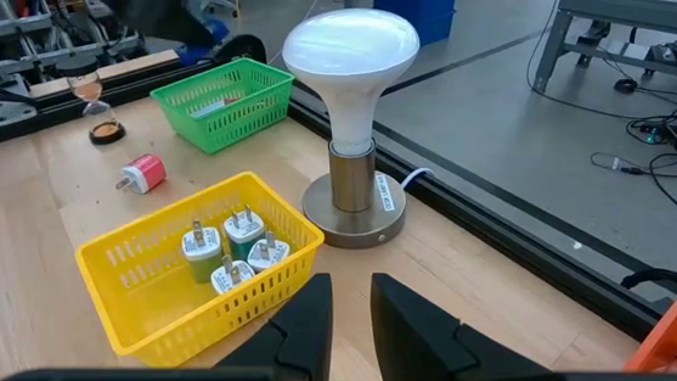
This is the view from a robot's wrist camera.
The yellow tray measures 15.1cm across.
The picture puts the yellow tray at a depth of 32.0cm.
